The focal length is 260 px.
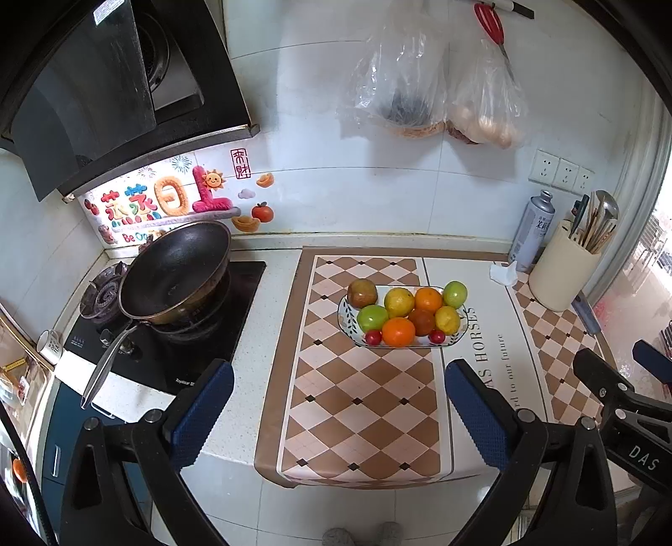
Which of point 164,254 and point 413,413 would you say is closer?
point 413,413

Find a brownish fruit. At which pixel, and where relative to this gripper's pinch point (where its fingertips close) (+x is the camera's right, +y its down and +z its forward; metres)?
(362, 293), offset (0.049, -0.019, 0.377)

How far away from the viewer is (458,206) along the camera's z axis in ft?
1.952

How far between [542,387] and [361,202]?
609 millimetres

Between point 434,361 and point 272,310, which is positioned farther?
point 272,310

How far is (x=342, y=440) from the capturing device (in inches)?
14.63

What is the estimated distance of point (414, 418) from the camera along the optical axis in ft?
1.279

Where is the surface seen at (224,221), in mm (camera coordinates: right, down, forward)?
(-324, -183, 674)

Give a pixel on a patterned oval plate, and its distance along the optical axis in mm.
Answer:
(455, 334), 478 mm

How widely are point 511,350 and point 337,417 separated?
0.394 m

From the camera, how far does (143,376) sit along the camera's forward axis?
1.445 feet

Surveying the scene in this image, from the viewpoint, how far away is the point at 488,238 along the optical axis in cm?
65.4

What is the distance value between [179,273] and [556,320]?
39.05 inches

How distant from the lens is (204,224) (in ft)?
1.879

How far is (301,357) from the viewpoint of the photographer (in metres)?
0.486

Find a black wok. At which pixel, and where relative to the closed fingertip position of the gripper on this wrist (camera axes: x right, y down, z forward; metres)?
[174, 273], offset (-0.422, -0.065, 0.439)

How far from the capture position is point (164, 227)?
69.0 cm

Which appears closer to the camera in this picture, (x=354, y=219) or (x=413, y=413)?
(x=413, y=413)

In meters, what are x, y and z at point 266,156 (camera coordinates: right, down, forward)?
(-0.167, -0.300, 0.532)

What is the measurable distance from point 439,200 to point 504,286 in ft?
0.933
